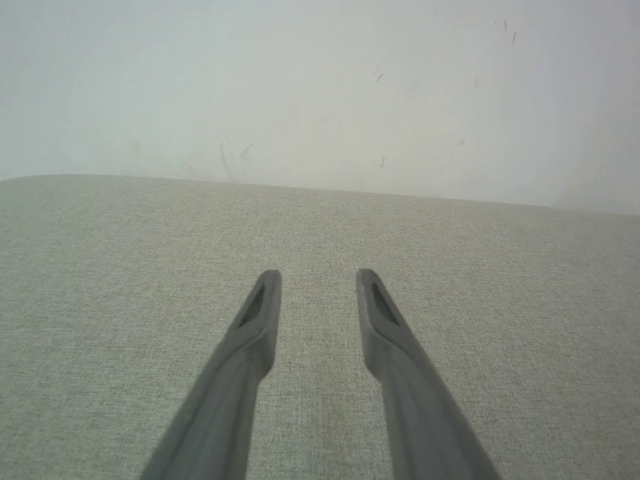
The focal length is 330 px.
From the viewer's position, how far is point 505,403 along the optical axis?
0.589 ft

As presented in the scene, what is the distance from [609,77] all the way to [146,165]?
74.4cm

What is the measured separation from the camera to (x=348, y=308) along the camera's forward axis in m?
0.23

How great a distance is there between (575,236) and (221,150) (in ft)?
1.65

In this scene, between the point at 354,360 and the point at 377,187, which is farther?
the point at 377,187

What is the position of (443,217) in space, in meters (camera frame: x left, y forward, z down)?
(-0.137, 0.364, -0.025)

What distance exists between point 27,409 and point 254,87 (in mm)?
447

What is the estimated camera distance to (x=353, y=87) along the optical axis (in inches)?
19.00

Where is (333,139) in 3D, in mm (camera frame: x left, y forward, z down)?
(-20, 529, -162)

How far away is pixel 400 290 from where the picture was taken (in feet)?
0.80

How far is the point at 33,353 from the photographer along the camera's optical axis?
188 mm

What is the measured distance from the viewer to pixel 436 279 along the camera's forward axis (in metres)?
0.26

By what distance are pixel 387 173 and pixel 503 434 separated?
1.474 feet

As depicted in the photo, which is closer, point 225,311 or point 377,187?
point 225,311

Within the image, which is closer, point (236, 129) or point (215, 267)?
point (215, 267)

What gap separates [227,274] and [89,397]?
0.354 feet

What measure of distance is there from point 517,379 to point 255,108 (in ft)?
1.55

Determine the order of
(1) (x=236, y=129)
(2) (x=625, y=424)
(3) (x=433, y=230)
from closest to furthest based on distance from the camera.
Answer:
1. (2) (x=625, y=424)
2. (3) (x=433, y=230)
3. (1) (x=236, y=129)

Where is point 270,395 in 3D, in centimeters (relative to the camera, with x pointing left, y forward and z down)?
(2.6, 17.5, 8.1)

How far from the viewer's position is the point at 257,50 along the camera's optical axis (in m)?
0.46

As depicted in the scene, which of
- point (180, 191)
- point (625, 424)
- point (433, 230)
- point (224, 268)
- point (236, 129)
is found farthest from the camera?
point (236, 129)

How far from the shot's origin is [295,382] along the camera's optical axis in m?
0.18

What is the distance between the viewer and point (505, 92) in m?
0.48
